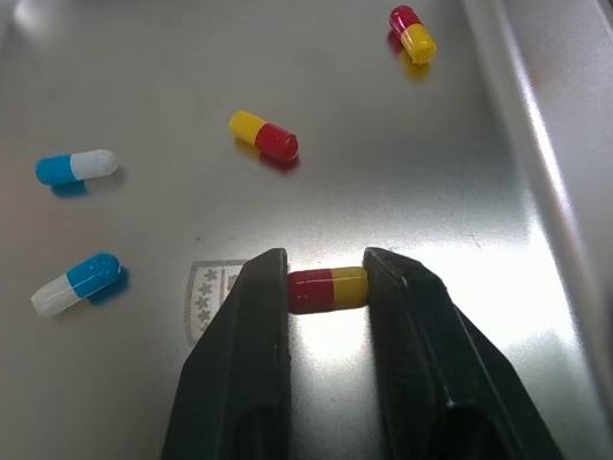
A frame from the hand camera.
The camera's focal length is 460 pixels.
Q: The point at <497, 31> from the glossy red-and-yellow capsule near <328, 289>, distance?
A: 9.4 centimeters
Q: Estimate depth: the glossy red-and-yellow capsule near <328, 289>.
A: 10.0 centimeters
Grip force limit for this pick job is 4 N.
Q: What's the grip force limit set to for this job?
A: The grip force limit is 4 N.
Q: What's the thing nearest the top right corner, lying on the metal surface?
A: A two-tone capsule
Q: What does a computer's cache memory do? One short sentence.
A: It keeps frequently used data close to the processor so it can be read faster.
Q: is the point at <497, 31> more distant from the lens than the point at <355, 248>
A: yes
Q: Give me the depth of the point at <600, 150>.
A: 10.3 centimeters
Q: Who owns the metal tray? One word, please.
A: Unknown
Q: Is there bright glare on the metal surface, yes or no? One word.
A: Yes
